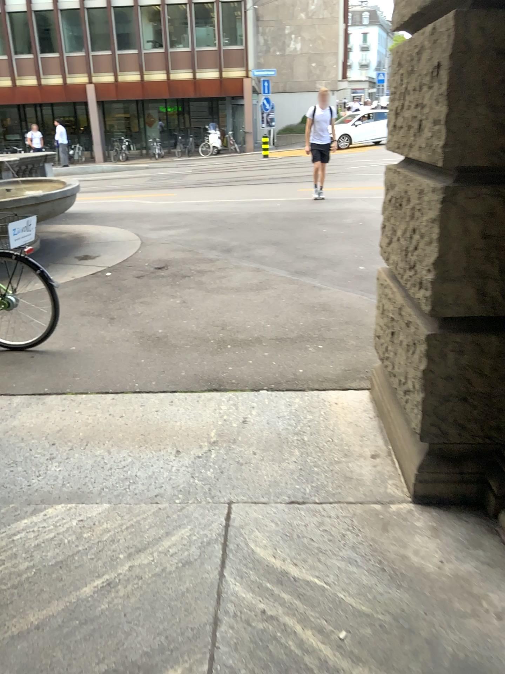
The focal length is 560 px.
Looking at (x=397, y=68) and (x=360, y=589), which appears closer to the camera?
(x=360, y=589)

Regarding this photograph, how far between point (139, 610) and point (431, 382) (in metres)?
1.28

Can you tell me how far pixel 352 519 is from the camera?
2.15 metres

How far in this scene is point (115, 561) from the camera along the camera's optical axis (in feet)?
6.48

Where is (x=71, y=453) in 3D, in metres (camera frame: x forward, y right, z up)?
(2.69, -0.86, -0.59)

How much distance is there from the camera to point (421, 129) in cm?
193

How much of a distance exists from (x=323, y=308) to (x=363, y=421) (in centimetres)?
187

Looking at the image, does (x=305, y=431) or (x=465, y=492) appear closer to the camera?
(x=465, y=492)

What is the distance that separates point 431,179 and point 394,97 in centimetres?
55

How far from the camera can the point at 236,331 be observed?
165 inches

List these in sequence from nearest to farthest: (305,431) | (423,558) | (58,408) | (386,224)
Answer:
(423,558)
(386,224)
(305,431)
(58,408)

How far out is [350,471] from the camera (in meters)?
2.45

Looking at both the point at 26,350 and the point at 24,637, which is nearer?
the point at 24,637

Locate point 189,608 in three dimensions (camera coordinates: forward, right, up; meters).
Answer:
(1.78, -0.20, -0.88)

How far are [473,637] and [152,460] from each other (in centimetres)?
149

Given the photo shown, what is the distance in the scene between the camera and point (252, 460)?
2.57 metres

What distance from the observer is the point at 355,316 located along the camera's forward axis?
14.6 ft

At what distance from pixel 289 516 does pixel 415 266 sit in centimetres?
106

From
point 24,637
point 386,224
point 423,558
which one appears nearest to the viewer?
point 24,637

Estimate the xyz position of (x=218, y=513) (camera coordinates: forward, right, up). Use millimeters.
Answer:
(2203, -130, -719)

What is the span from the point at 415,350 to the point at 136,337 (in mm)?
2518

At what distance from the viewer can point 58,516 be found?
2215 millimetres

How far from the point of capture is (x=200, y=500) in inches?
90.2
